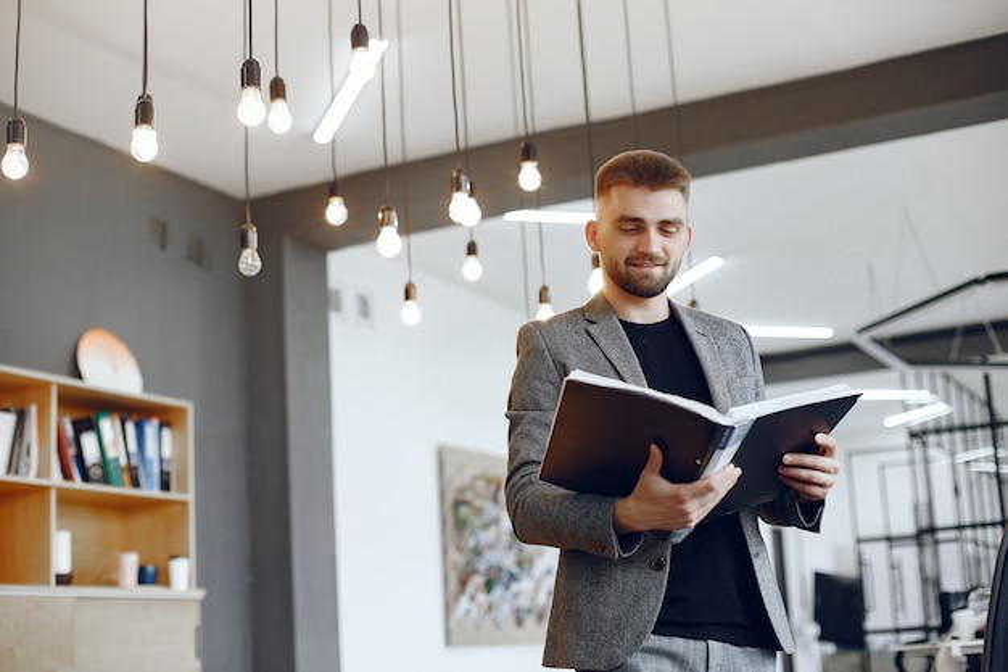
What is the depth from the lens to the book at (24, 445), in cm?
443.8
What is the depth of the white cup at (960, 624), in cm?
493.8
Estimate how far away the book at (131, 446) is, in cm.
495.3
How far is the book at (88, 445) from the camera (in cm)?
473.4
